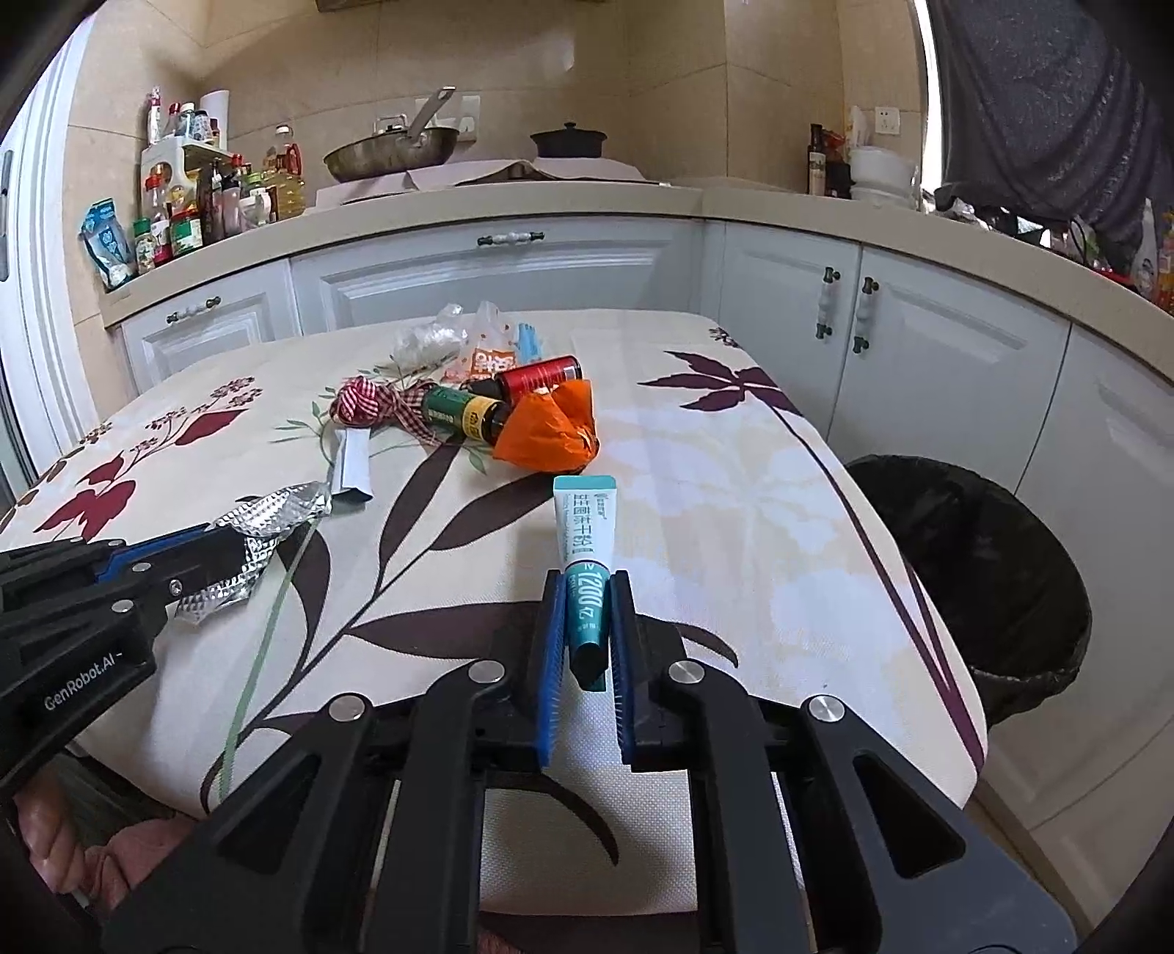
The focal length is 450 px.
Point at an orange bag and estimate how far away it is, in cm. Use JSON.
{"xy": [548, 435], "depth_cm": 18.9}
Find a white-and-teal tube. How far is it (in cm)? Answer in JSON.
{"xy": [585, 501], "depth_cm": 15.4}
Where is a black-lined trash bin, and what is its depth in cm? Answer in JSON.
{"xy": [939, 518], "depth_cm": 35.6}
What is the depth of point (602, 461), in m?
0.223
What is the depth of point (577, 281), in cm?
81.2
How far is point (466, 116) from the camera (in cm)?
90.9
